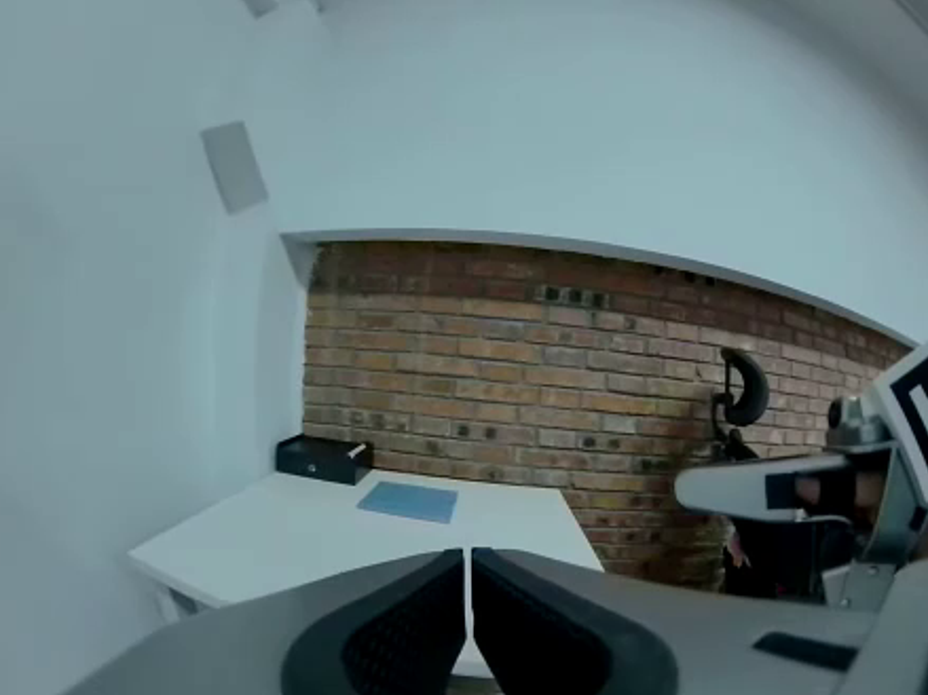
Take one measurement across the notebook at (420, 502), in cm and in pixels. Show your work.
Physical size ≈ 22.3 cm
Opposite edges: (366, 494), (456, 508)
Size in pixels = √((456 − 366)² + (508 − 494)²) = 91 px
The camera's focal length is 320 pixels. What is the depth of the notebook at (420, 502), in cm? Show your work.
Distance = focal length × physical size ÷ size in pixels = 320 × 22.3 ÷ 91 = 78.4 cm
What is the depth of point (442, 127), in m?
0.687
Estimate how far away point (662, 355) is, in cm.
85.8
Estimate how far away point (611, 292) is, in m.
0.854
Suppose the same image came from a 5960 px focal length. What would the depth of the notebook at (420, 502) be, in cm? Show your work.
Distance = focal length × physical size ÷ size in pixels = 5960 × 22.3 ÷ 91 = 1460.5 cm
